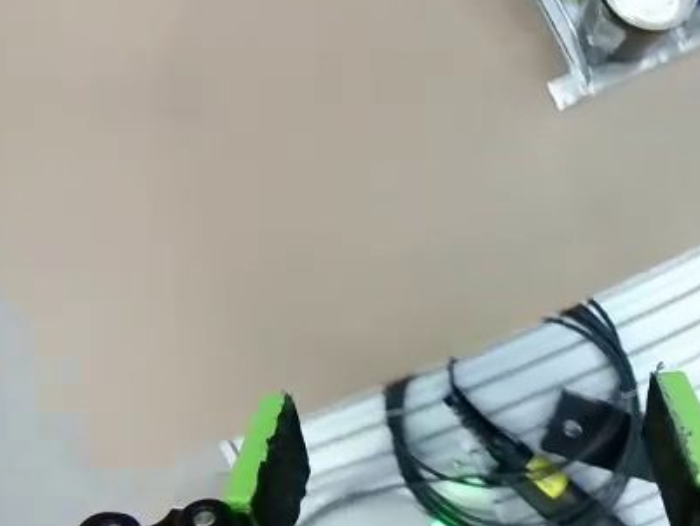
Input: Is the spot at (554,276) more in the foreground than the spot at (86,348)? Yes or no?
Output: Yes.
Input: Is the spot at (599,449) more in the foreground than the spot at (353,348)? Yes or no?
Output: No.
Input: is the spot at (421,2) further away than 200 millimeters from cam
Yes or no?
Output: Yes.
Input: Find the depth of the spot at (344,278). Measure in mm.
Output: 436 millimeters.
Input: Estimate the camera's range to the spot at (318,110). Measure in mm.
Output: 428 millimeters.
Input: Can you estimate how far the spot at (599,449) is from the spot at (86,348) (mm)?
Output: 459 millimeters.
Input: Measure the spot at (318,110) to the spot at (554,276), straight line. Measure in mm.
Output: 196 millimeters.
